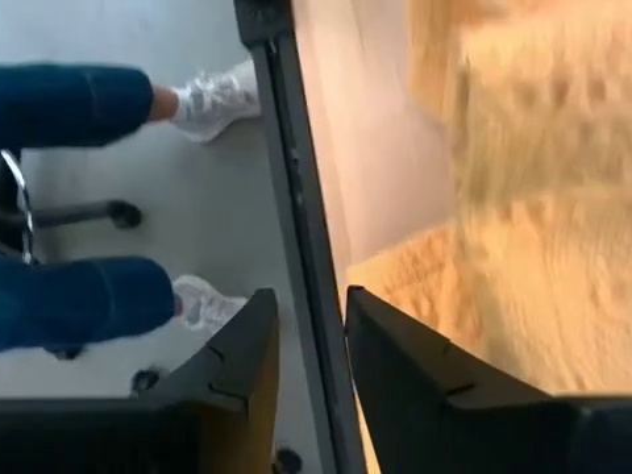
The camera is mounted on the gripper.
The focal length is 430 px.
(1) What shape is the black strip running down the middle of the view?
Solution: It's a long, straight, narrow bar.
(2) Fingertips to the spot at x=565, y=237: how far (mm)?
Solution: about 58 millimetres
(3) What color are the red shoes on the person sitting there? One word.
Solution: White
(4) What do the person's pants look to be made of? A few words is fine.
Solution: Blue denim, it seems
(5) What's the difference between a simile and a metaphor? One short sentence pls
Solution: A simile compares using "like" or "as", while a metaphor says one thing is another.
